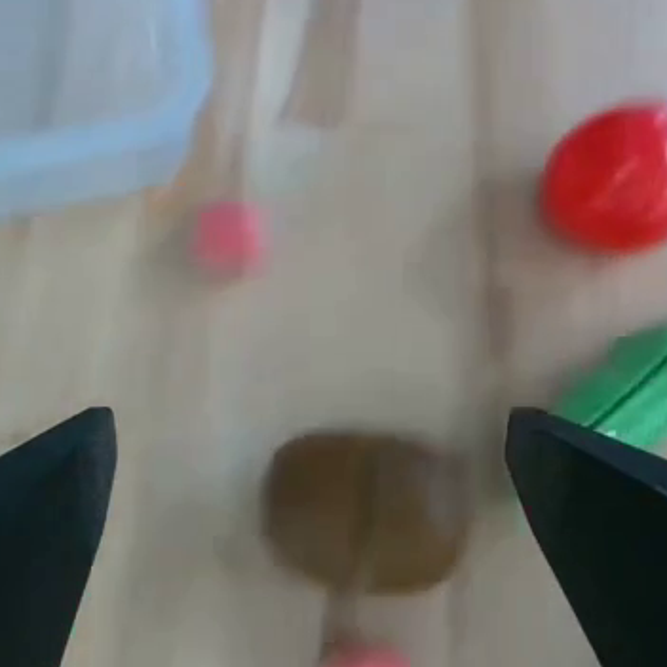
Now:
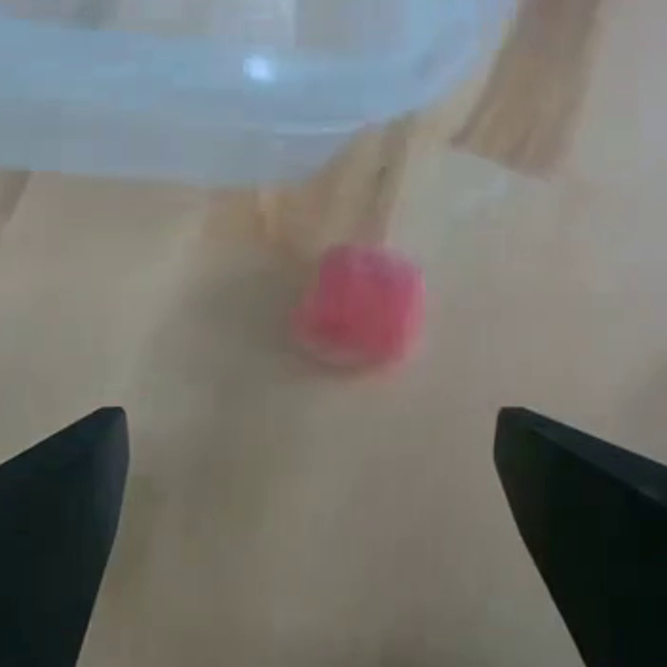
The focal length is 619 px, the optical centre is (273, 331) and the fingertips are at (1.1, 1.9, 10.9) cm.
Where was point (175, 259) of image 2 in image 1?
[125, 238]
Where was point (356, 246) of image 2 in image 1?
[228, 199]
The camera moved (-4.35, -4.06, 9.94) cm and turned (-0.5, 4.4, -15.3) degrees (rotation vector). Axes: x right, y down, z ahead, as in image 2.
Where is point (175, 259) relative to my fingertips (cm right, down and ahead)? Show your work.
Same point in image 1: (125, 238)
Lens distortion: small
Corrected for the turn = (125, 238) rotated by (0.5, -4.4, 15.3) degrees = (105, 188)
Disparity in y = 188 - 259 = -71 px
Pixels from centre = 188 - 331 = -143 px
Depth = (focal length * move down - pixels from centre * move ahead) / disparity = (619 * (-4.06) - (-143) * 9.94) / (-71) = (-2513.14 - (-1421.42)) / (-71) = -1091.72 / (-71) = 15.4 cm
Right of the camera = (x - centre x) * depth / focal length = (175 - 273) * 15.4 / 619 = -2.4 cm
Down from the camera = (y - centre y) * depth / focal length = (259 - 331) * 15.4 / 619 = -1.8 cm
From the fingertips = (right, down, depth) - fingertips = (-2.4, -1.8, 15.4) - (1.1, 1.9, 10.9) = (-3.5, -3.7, 4.5) cm
Between the fingers? no
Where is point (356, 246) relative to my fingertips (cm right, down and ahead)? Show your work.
Same point in image 1: (228, 199)
Lens distortion: small
Corrected for the turn = (228, 199) rotated by (0.5, -4.4, 15.3) degrees = (218, 179)
Disparity in x = 218 - 356 = -138 px
Pixels from centre = 218 - 273 = -55 px
Depth = (focal length * move right - pixels from centre * move ahead) / disparity = (619 * (-4.35) - (-55) * 9.94) / (-138) = (-2692.65 - (-546.7)) / (-138) = -2145.95 / (-138) = 15.6 cm
Right of the camera = (x - centre x) * depth / focal length = (356 - 273) * 15.6 / 619 = 2.1 cm
Down from the camera = (y - centre y) * depth / focal length = (246 - 331) * 15.6 / 619 = -2.1 cm
From the fingertips = (right, down, depth) - fingertips = (2.1, -2.1, 15.6) - (1.1, 1.9, 10.9) = (1.0, -4.0, 4.7) cm
Between the fingers? no
